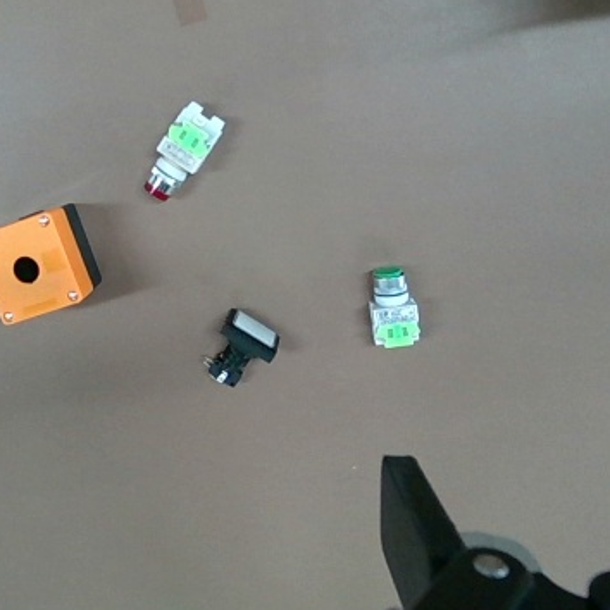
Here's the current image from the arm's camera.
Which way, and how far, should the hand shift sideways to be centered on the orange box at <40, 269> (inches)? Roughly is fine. About 6 inches left, I think.
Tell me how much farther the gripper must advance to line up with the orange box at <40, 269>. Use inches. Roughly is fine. About 15 inches.
